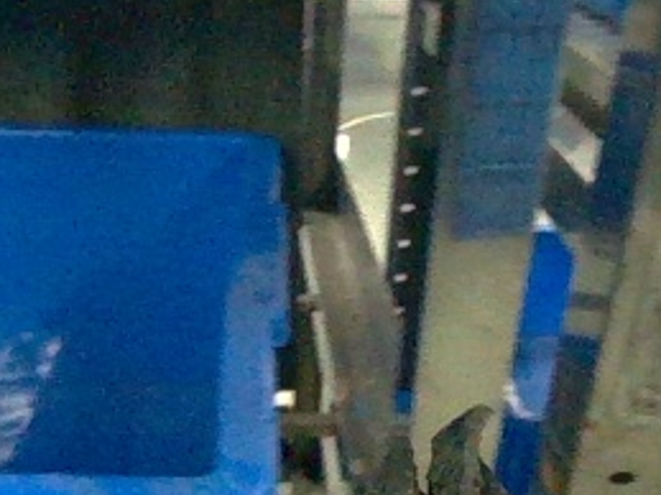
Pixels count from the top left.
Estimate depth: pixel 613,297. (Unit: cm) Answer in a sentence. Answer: Pixel 613,297 appears at a camera distance of 41.4 cm.
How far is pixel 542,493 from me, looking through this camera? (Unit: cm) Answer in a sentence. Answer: Measured from the camera, pixel 542,493 is 50.1 cm away.
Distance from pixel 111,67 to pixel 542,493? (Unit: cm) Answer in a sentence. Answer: The estimated distance from pixel 111,67 to pixel 542,493 is 33.2 cm.
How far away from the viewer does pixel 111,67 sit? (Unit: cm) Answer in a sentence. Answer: Pixel 111,67 has a depth from the camera of 58.4 cm.
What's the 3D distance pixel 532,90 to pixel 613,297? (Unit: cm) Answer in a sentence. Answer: Pixel 613,297 lies at a distance from pixel 532,90 of about 11.7 cm.
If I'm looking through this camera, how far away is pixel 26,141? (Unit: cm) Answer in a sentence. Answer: From the viewpoint of this photo, pixel 26,141 is 57.8 cm away.
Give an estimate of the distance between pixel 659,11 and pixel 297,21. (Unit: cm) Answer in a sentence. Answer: Measured point to point, pixel 659,11 and pixel 297,21 are 26.6 cm apart.
